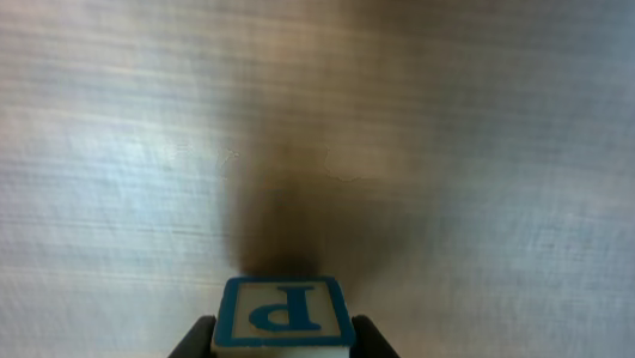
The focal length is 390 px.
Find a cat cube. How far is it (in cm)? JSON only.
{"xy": [282, 337], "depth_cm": 7.9}
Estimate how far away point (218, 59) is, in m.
0.074
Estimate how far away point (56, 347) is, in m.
0.138
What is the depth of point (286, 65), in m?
0.074
